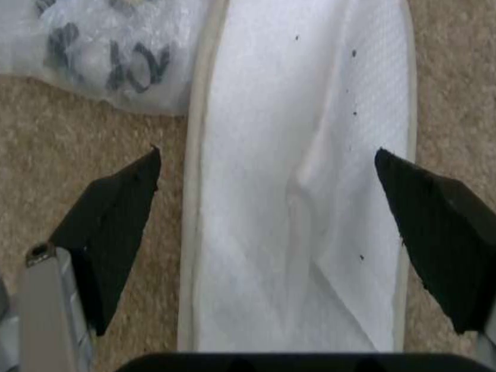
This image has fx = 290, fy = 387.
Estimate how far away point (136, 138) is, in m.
0.154
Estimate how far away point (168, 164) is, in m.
0.151
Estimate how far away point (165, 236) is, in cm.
14.2
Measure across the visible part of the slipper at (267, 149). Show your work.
Real size ≈ 11.0 cm
Edge pixels: (186, 146), (415, 156)
Size in the image = √((415 - 186)² + (156 - 146)²) = 229 px
